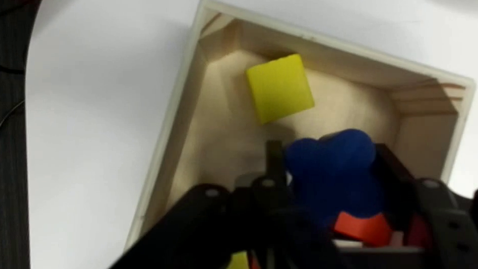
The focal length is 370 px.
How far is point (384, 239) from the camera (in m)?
0.20
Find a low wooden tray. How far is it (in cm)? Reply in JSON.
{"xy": [336, 43], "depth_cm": 17.0}
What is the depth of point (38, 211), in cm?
21.9
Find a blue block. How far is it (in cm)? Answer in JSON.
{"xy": [336, 178], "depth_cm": 14.5}
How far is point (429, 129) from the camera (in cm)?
19.2
